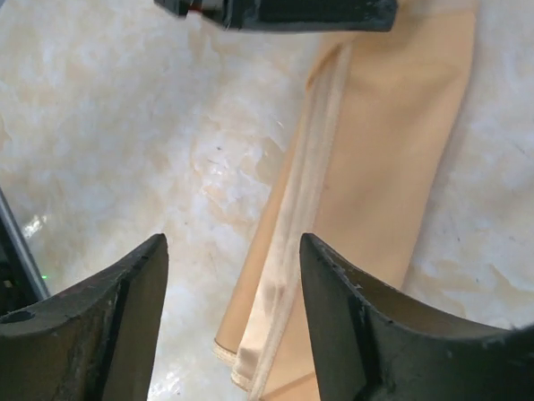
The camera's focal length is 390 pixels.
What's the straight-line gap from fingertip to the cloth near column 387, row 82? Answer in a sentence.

The cloth near column 387, row 82 lies roughly 5.3 in from the fingertips.

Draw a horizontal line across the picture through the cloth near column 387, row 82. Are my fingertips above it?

No.

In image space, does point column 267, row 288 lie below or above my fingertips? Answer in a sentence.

In the camera image, point column 267, row 288 is below the fingertips.

